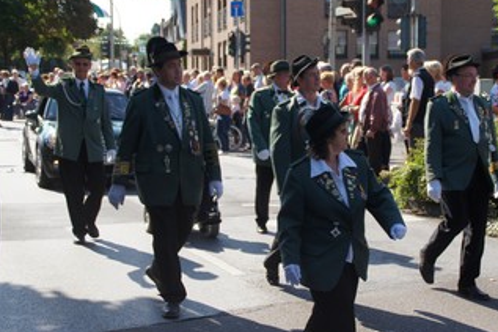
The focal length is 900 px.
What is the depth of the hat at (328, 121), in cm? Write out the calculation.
Edges: (310, 143), (345, 112)
Actual span ≈ 25.8 cm
Apparent span = √((345 − 310)² + (143 − 112)²) = 47 px
Depth = focal length × actual span / apparent span = 900 × 25.8 / 47 = 494.0 cm
